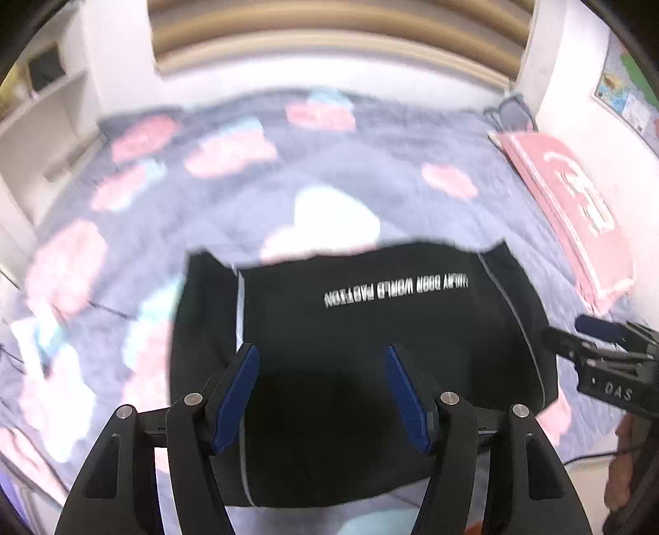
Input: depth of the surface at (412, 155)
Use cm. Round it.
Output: About 66 centimetres from the camera.
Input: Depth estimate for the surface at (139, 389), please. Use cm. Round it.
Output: Approximately 29 centimetres.
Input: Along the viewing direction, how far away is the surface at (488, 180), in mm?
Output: Its depth is about 637 millimetres.
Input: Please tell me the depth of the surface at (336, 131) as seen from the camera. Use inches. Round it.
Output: Close to 27 inches.
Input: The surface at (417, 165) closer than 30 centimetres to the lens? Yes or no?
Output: no
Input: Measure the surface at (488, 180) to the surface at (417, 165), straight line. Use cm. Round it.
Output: ~25 centimetres
